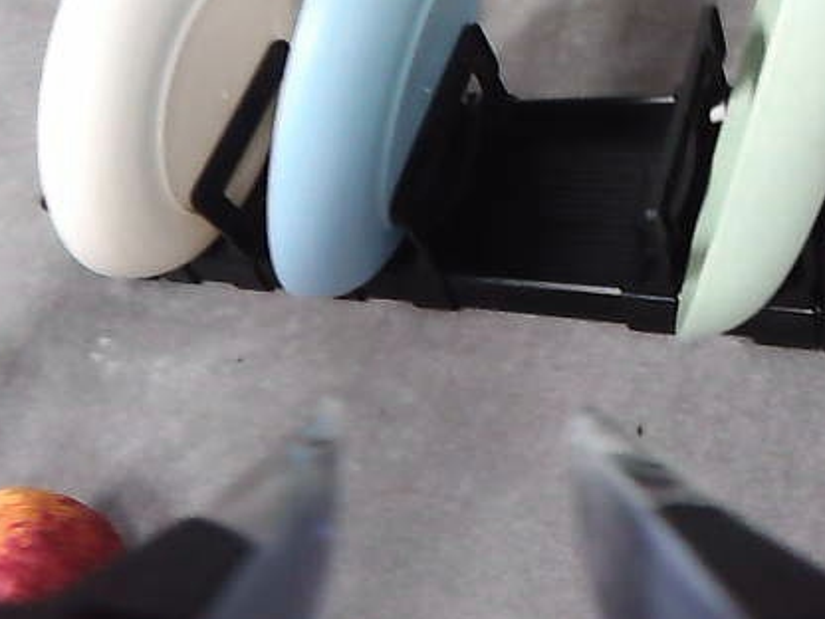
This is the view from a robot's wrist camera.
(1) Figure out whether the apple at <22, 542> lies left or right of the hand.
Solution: Going by the photo, left.
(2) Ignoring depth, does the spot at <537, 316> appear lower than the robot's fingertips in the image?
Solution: No.
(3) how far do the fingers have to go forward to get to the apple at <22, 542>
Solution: Still 19.4 centimeters.
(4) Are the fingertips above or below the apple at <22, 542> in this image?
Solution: In the image, the fingertips are above the apple at <22, 542>.
